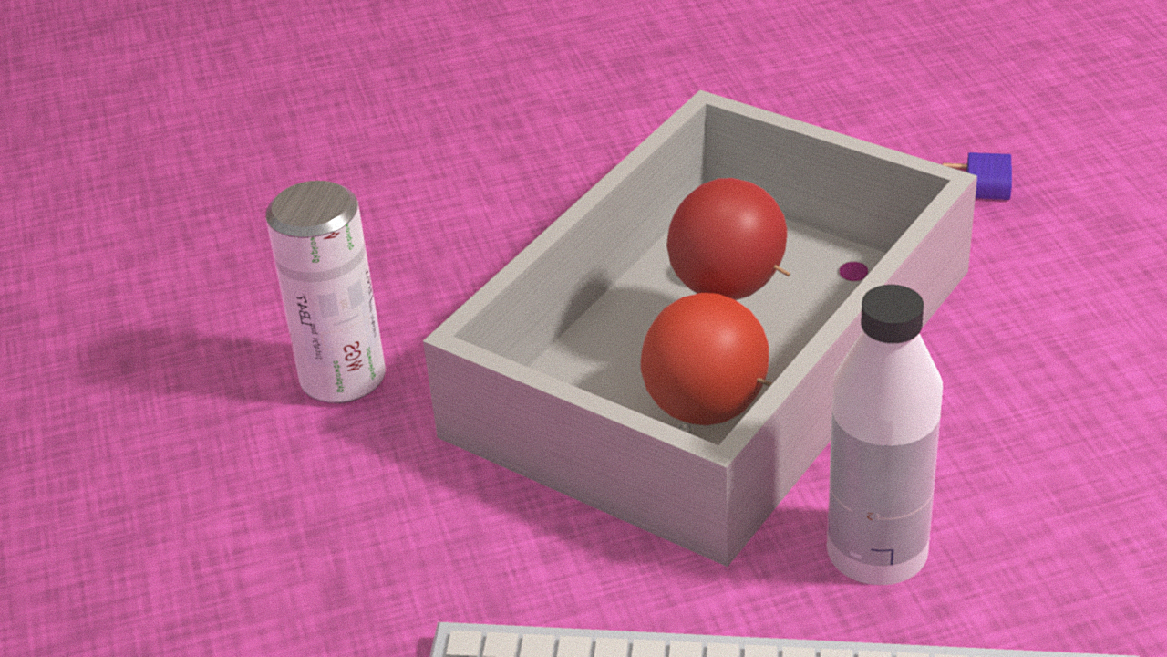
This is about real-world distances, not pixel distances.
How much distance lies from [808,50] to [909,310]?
1.802ft

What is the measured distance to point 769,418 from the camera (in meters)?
0.990

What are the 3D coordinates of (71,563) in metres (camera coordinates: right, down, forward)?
(-0.286, 0.131, 1.041)

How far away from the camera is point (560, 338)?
3.813ft

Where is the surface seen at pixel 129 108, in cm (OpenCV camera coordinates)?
(-34.3, -16.6, 140.4)

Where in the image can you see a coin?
(853,271)

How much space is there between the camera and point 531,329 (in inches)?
44.51

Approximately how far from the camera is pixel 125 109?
140.3 cm

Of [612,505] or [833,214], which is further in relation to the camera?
[833,214]

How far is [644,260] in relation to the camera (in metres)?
1.219

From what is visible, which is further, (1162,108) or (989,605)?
(1162,108)

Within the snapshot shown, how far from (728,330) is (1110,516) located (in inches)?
9.18

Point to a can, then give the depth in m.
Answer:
(326, 290), 1.071 m

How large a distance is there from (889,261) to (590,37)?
43.8 cm

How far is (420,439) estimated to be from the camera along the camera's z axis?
110.3 centimetres

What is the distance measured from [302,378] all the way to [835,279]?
0.344 metres

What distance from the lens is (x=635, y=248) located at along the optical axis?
1.211 meters

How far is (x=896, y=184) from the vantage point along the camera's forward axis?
117.2 centimetres

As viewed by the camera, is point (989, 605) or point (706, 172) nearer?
point (989, 605)
